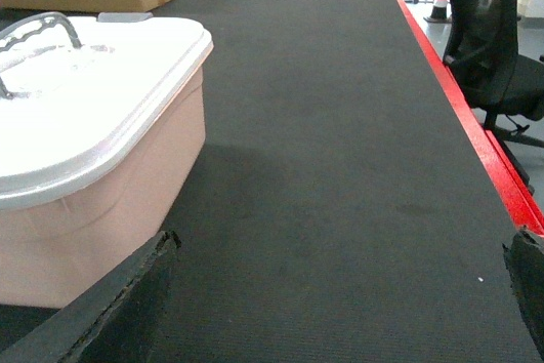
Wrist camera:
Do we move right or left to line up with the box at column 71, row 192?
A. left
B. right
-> A.
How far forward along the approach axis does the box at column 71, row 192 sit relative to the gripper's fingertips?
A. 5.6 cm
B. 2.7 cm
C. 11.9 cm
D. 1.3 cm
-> C.
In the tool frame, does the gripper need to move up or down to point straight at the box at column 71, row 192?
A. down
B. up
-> A.
